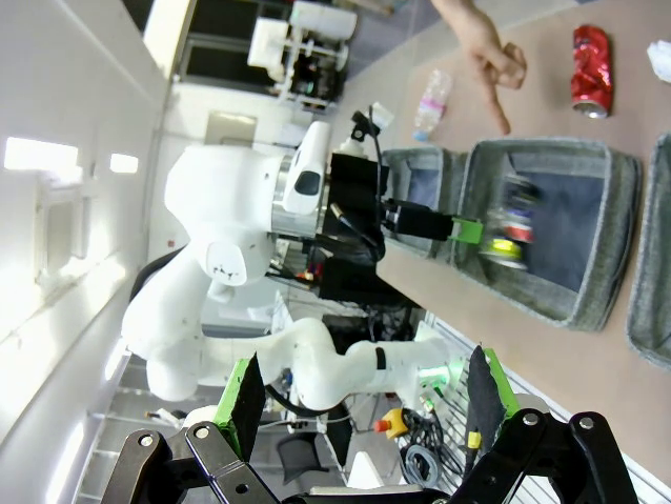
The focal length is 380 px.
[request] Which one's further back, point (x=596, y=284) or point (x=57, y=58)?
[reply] Point (x=57, y=58) is the more distant one.
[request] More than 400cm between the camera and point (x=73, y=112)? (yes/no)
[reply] no
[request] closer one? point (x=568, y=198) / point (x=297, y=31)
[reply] Closer: point (x=568, y=198)
